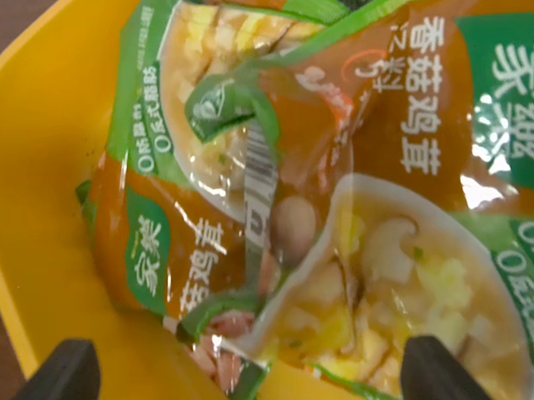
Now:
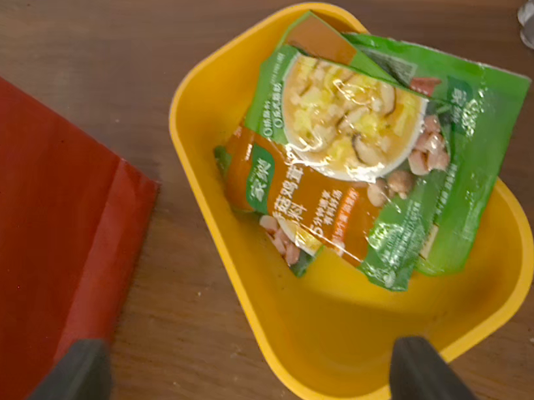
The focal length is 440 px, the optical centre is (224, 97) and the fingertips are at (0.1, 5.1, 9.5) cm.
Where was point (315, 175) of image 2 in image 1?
[249, 238]
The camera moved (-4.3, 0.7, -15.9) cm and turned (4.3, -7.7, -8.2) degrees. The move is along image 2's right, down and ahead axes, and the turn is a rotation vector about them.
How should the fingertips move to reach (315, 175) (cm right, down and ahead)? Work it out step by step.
Same point in image 1: (249, 238)
Lens distortion: small
With the camera's turn undone = (249, 238) rotated by (-4.3, 7.7, 8.2) degrees = (287, 284)
Disparity in y = 284 - 175 = 109 px
Pixels from centre = 284 - 97 = 187 px
Depth = (focal length · move down - pixels from centre · move ahead) / disparity = (440 · 0.7 - 187 · (-15.9)) / 109 = (308 - (-2973.3)) / 109 = 3281.3 / 109 = 30.1 cm
Right of the camera ≈ 6.2 cm
Down from the camera ≈ 5.0 cm
Offset = (right, down, depth) - fingertips = (6.2, 5.0, 30.1) - (0.1, 5.1, 9.5) = (6.1, -0.1, 20.6) cm
Is that point where the fingertips would close? no
